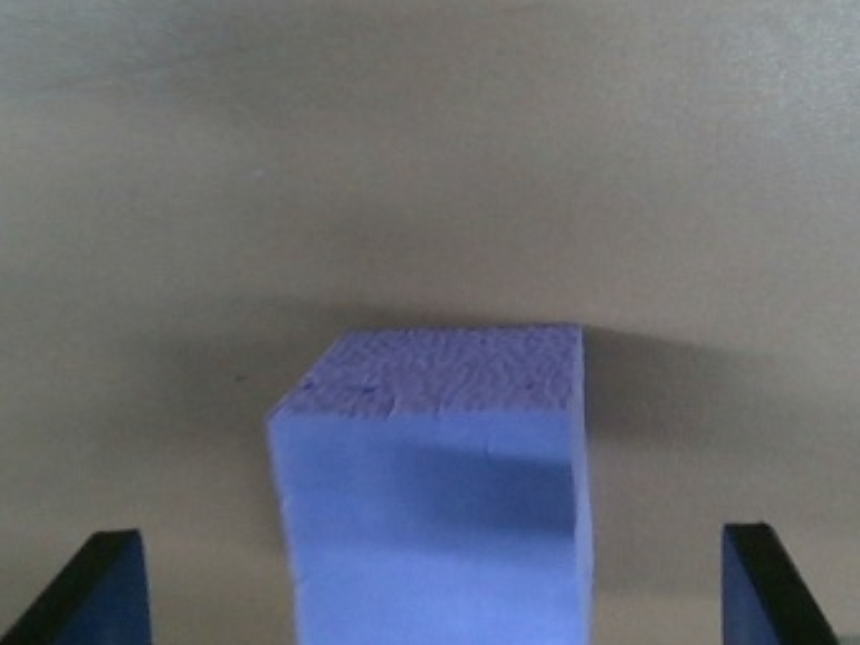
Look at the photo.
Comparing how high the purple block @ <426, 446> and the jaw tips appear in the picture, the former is higher.
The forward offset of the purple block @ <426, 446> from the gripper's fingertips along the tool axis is 2.7 cm.
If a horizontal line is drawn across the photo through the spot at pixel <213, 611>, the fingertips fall above it.
